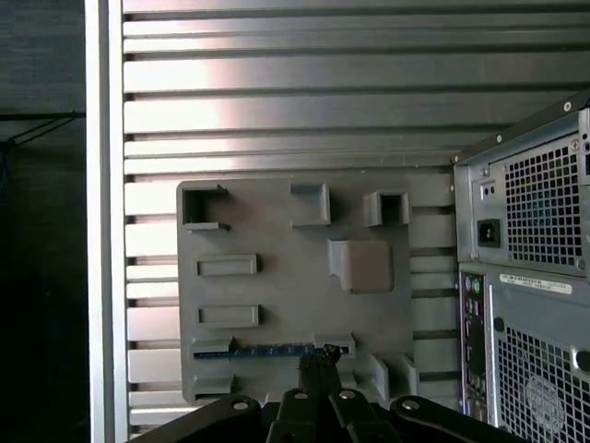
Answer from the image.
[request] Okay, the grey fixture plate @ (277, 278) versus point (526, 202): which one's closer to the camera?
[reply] Point (526, 202)
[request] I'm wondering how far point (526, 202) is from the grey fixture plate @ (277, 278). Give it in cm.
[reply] 21.1 cm
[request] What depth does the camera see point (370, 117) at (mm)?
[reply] 354 mm
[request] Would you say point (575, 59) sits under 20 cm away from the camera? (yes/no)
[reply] No
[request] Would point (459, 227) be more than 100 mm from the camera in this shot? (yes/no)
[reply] Yes
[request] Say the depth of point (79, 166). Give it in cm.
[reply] 118.6 cm
